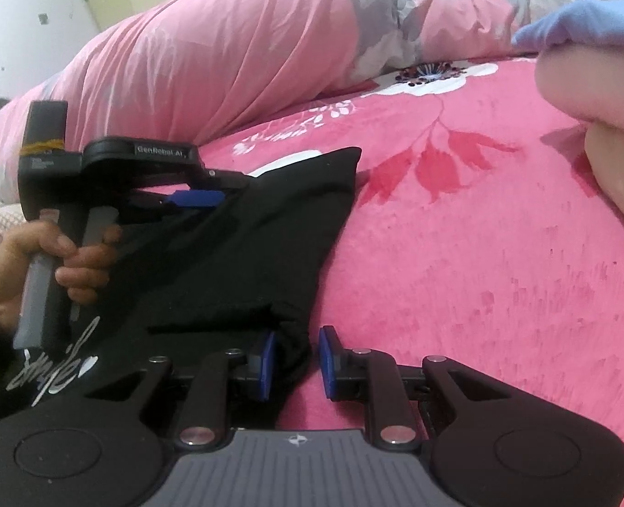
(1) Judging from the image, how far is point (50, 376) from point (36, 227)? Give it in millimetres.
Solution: 121
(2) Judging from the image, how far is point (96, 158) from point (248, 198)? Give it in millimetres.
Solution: 129
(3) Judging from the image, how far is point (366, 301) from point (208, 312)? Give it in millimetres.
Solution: 80
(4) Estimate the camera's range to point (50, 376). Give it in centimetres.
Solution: 20.2
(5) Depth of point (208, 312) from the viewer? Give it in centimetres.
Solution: 16.8
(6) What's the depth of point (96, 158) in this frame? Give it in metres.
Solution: 0.183
